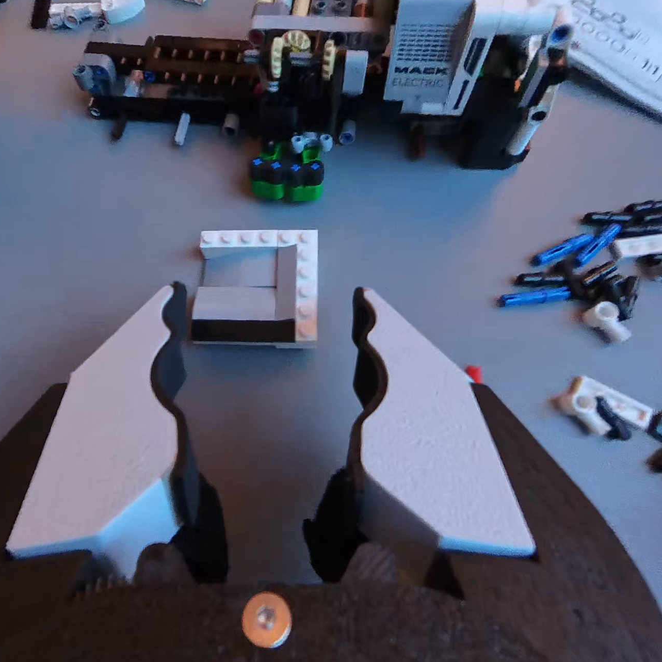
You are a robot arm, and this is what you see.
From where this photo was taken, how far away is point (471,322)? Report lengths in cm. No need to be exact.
Approximately 18 centimetres
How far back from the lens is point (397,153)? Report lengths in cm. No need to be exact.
Approximately 20 centimetres
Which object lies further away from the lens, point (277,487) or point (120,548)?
Point (277,487)
